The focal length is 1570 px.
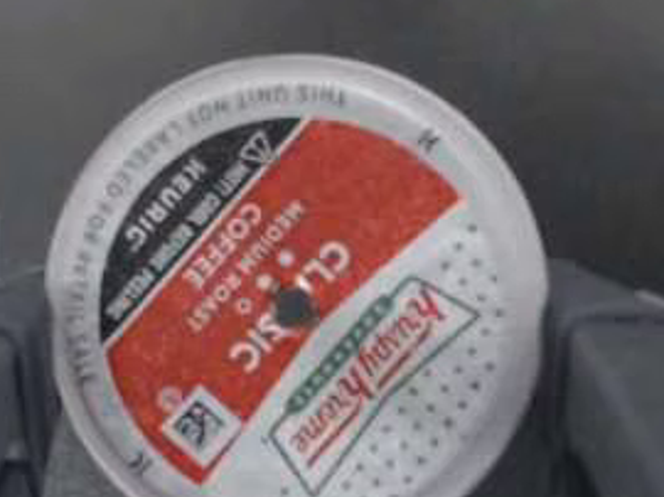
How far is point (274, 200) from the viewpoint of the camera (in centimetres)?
12.1

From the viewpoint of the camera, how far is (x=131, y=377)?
0.122 metres

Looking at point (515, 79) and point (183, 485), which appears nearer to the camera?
point (183, 485)

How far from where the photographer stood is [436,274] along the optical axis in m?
0.119

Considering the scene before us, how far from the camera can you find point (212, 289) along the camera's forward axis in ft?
0.398

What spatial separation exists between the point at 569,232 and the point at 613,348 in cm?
26.8

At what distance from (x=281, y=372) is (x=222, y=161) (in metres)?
0.017

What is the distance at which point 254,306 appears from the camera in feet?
0.396

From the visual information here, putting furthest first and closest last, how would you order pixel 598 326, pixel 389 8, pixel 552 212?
pixel 389 8, pixel 552 212, pixel 598 326

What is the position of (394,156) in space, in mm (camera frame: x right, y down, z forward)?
(5, -7, 120)

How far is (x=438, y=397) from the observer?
0.118 meters

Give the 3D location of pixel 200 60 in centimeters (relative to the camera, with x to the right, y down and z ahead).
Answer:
(-3.5, -5.0, 41.7)

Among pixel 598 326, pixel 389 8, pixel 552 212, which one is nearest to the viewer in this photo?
pixel 598 326

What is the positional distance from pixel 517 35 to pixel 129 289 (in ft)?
0.964

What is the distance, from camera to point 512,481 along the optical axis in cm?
33.1

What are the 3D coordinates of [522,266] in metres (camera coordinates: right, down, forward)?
(0.014, 0.001, 0.118)

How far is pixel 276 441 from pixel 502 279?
2.1 centimetres

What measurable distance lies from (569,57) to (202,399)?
0.950ft

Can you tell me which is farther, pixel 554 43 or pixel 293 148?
pixel 554 43

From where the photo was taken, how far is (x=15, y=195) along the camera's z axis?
1.311ft

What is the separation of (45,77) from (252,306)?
1.030 ft

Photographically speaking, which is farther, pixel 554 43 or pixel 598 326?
pixel 554 43

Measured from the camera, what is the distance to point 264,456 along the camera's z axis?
120mm
